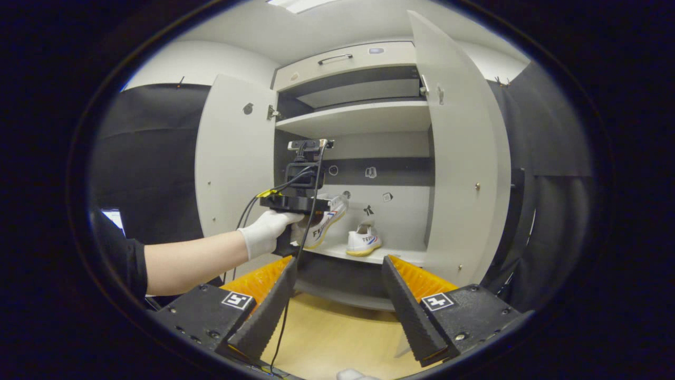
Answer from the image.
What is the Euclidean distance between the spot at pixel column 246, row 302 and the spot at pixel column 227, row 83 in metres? 0.543 m.
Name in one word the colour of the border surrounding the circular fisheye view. Black
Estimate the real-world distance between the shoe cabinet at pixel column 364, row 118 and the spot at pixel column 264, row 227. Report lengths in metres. 0.422 m.
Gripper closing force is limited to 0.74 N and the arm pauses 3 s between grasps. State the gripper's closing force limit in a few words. 0.74 N
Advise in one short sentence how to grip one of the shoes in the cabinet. Close the jaws gently on the shoe's sides so it doesn't get crushed.
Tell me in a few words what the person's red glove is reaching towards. The glove is white, not red; it's by the shoes.
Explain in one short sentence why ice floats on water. Ice is less dense than liquid water because water expands as it freezes.
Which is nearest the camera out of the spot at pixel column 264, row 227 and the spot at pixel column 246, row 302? The spot at pixel column 246, row 302.
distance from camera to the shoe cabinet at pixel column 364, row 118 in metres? 0.456 m.
